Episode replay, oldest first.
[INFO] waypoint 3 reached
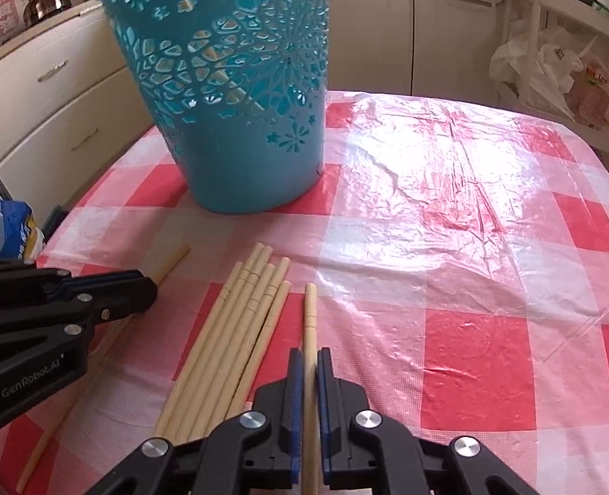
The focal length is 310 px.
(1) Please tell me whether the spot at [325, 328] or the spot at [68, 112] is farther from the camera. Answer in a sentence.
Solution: Of the spot at [325, 328] and the spot at [68, 112], the one with the larger depth is the spot at [68, 112].
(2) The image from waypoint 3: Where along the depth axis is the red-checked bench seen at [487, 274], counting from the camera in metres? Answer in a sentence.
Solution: From the lens, the red-checked bench seen at [487, 274] is about 0.146 m away.
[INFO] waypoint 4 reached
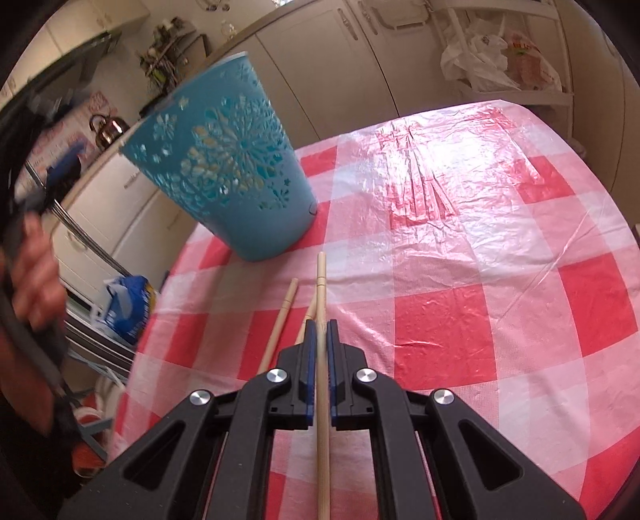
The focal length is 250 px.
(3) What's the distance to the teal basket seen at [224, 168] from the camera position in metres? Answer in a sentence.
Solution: The camera sees the teal basket seen at [224, 168] at a depth of 0.147 m.
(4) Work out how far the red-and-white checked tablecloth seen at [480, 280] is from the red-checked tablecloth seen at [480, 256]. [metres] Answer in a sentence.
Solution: The distance separating the red-and-white checked tablecloth seen at [480, 280] and the red-checked tablecloth seen at [480, 256] is roughly 0.017 m.
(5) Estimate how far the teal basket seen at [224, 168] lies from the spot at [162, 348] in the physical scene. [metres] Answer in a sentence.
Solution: A string stretched from the spot at [162, 348] to the teal basket seen at [224, 168] would measure 0.203 m.
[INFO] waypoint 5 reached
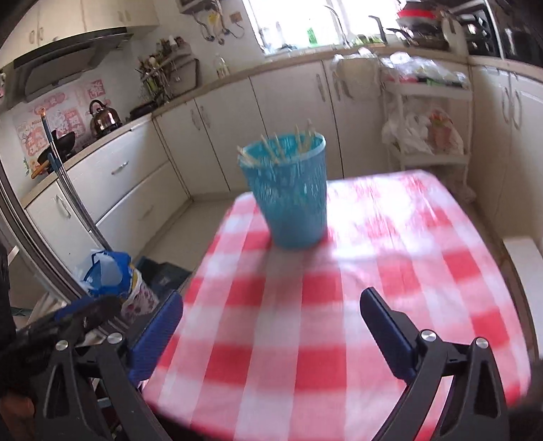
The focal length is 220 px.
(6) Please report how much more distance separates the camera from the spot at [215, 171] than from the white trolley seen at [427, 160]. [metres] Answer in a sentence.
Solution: The front-to-back separation from the white trolley seen at [427, 160] back to the spot at [215, 171] is 0.721 m.
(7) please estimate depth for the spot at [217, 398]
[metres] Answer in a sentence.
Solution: The distance from the camera to the spot at [217, 398] comes out to 0.183 m.
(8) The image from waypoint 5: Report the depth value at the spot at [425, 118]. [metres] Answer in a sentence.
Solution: The depth of the spot at [425, 118] is 0.596 m.
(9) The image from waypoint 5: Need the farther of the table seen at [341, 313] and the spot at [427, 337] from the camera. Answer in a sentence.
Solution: Between the spot at [427, 337] and the table seen at [341, 313], the one that lies farther from the camera is the table seen at [341, 313].
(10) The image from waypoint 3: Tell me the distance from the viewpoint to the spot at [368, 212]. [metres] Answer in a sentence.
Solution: The photo places the spot at [368, 212] at a depth of 0.186 m.
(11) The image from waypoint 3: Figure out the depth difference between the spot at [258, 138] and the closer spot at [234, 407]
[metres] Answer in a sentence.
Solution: The distance from the camera to the spot at [258, 138] minus the distance to the spot at [234, 407] comes out to 0.042 m.
